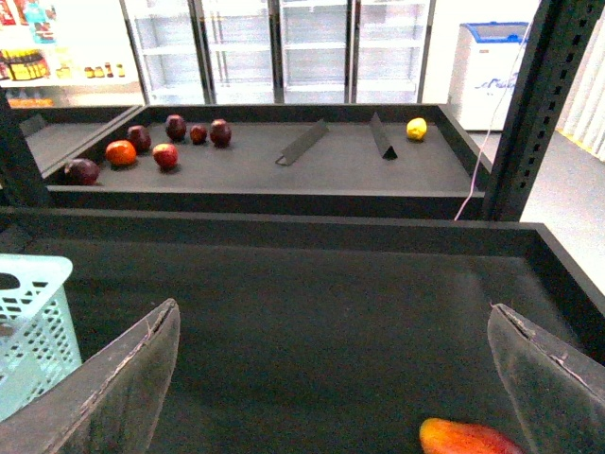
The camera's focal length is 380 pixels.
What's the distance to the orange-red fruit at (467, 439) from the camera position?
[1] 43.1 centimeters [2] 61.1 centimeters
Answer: 1
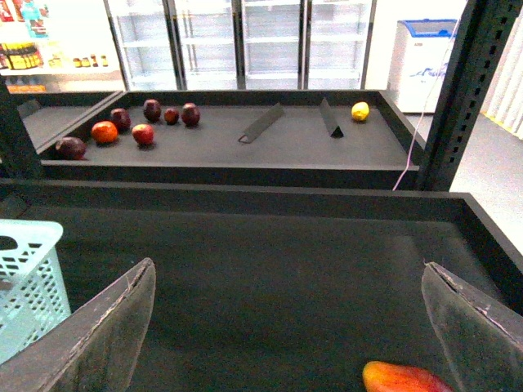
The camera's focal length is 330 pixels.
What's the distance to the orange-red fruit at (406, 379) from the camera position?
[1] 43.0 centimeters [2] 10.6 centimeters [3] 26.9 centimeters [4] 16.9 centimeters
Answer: 1
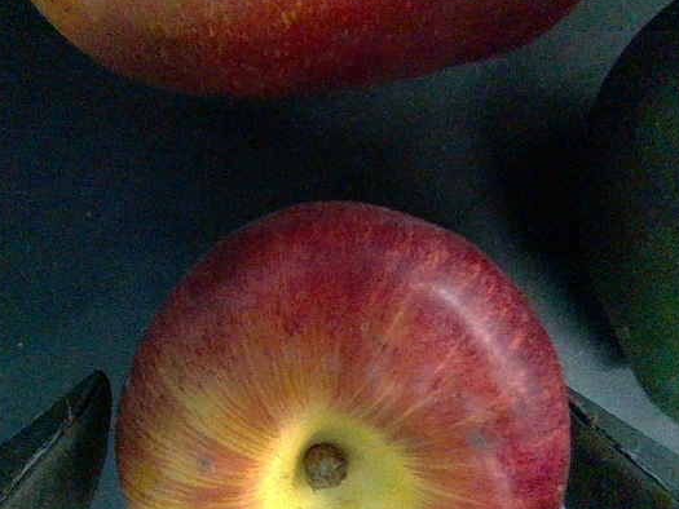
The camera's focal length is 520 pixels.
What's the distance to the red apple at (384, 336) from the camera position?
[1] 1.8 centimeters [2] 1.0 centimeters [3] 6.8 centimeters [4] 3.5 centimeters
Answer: 3
